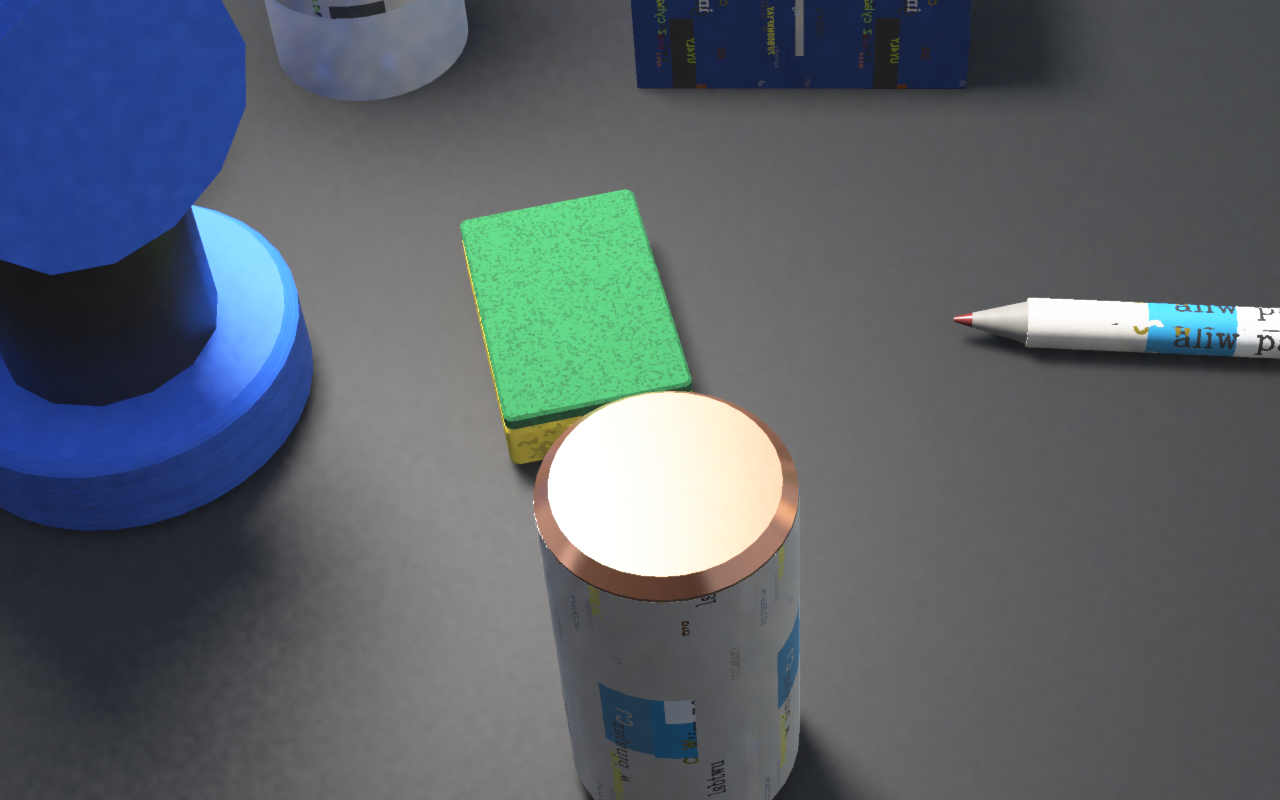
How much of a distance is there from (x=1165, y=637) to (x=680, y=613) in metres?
0.191

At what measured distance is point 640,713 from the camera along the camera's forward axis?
0.536 metres

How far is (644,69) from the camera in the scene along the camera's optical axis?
78.8 centimetres

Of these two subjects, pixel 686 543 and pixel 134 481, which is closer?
pixel 686 543

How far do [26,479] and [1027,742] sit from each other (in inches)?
12.42

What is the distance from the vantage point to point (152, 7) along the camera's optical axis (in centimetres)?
55.7

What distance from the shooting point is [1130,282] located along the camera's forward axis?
0.715 meters

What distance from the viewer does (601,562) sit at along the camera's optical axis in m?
0.499

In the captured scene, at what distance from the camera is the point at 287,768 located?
23.94 inches

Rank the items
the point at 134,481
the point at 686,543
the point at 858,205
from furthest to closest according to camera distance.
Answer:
the point at 858,205 → the point at 134,481 → the point at 686,543

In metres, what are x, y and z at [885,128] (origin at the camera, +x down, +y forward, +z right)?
(-0.101, 0.773, 0.091)

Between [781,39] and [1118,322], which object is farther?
[781,39]

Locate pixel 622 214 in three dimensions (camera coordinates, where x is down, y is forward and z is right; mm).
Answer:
(-64, 716, -6)

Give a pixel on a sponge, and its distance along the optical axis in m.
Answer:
(569,314), 0.687 m

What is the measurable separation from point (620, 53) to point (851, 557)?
0.257 meters

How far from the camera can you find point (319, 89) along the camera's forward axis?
802 millimetres

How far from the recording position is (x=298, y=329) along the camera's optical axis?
68.4 cm

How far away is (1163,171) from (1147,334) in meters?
0.093
